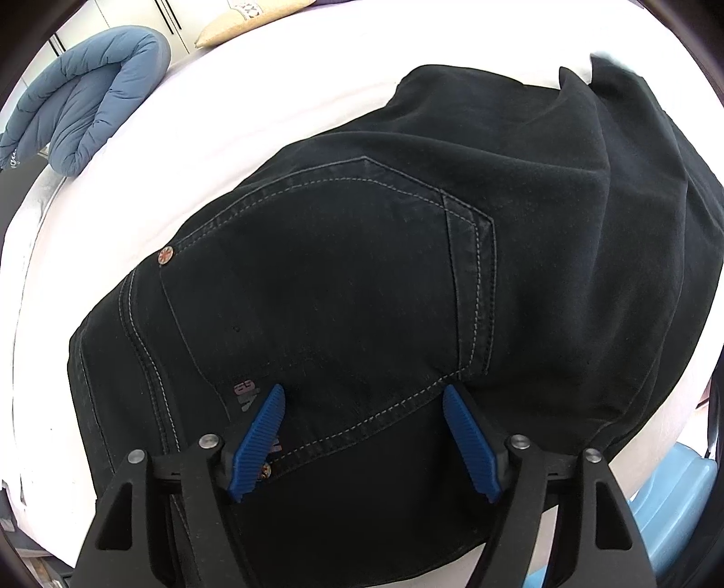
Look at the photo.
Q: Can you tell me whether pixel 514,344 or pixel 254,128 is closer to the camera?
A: Pixel 514,344 is in front.
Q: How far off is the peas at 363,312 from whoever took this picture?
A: I can't tell, because I don't see any peas.
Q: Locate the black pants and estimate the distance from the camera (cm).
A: 362,281, 13.1 centimetres
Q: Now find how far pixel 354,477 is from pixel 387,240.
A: About 12.0 centimetres.
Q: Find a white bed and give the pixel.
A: 281,109
